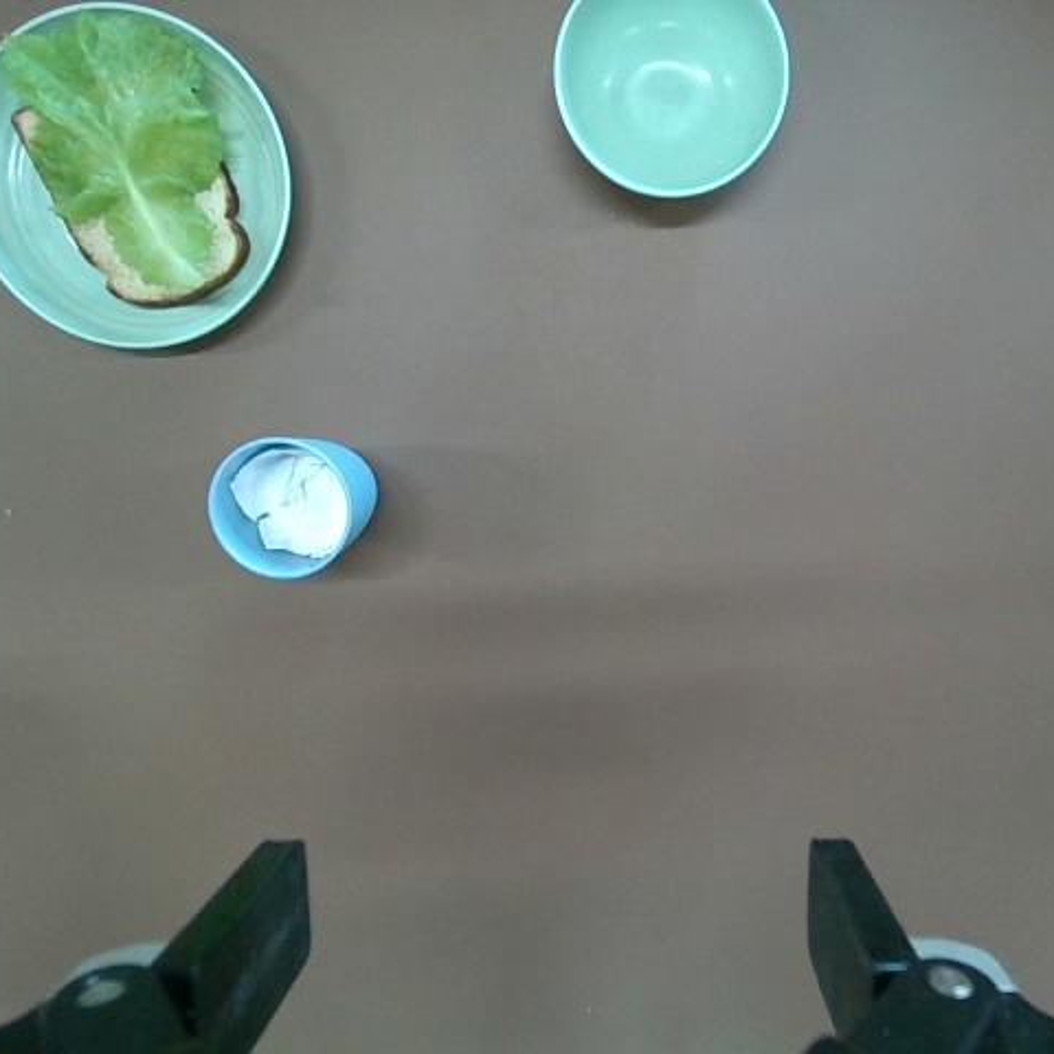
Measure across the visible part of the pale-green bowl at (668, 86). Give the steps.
Actual span ~ 13.6 cm
Opposite edges: (556, 98), (787, 98)
Span in pixels = 787 - 556 = 231 px
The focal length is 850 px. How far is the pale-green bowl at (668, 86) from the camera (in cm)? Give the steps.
Depth = focal length * actual span / span in pixels = 850 * 13.6 / 231 = 50.0 cm
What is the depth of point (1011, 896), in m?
0.635
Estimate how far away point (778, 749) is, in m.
0.611
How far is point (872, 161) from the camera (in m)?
0.546
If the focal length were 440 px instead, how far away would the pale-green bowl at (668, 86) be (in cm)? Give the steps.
Depth = focal length * actual span / span in pixels = 440 * 13.6 / 231 = 25.9 cm
